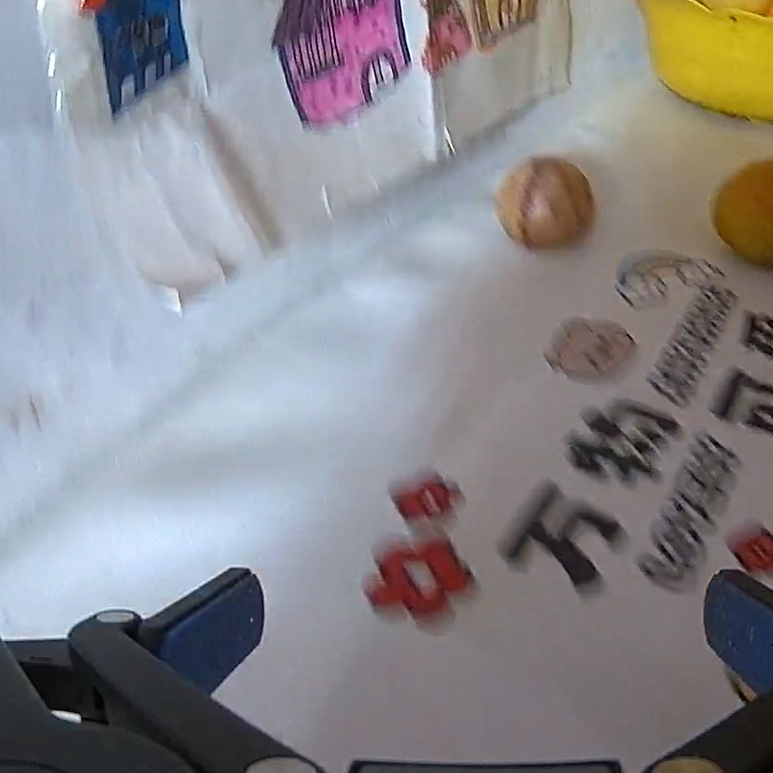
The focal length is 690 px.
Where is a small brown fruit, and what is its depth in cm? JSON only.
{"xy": [547, 208], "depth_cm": 32.1}
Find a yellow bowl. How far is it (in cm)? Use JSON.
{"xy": [769, 69], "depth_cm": 42.1}
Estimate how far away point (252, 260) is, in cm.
24.4
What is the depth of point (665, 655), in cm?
17.9
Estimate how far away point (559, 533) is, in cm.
21.2
